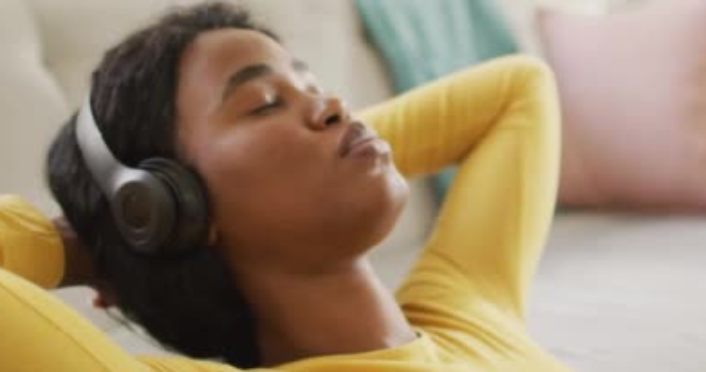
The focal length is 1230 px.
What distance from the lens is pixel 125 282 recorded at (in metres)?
1.00

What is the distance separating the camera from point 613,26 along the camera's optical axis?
7.52ft

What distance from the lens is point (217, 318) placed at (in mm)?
1027

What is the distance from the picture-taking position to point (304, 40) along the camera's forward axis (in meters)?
2.00

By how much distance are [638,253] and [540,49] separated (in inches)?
24.9

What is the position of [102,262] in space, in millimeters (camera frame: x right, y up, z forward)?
(-203, -62, 1009)

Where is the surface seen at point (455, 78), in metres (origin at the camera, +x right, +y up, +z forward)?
(0.12, 0.12, 1.38)

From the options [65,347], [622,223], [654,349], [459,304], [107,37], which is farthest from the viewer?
[622,223]

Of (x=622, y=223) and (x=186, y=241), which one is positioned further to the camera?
(x=622, y=223)

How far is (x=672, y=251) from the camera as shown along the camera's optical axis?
1879mm

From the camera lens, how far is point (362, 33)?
7.06 ft

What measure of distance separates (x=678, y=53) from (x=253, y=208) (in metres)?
1.43

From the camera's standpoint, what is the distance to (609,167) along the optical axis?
2.24 meters

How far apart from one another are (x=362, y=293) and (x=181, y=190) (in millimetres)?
179

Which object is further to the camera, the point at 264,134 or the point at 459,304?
the point at 459,304

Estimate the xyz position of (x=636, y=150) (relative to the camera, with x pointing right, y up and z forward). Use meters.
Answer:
(0.51, 0.06, 2.21)

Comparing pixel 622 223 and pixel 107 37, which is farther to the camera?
pixel 622 223

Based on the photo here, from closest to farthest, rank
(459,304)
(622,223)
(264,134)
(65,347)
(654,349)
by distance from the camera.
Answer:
(65,347) → (264,134) → (459,304) → (654,349) → (622,223)

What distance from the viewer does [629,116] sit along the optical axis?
2.21m

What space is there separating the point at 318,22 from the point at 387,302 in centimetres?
107

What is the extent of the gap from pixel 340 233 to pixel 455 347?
18cm

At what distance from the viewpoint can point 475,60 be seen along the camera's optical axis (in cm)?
225

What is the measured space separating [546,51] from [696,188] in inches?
16.5
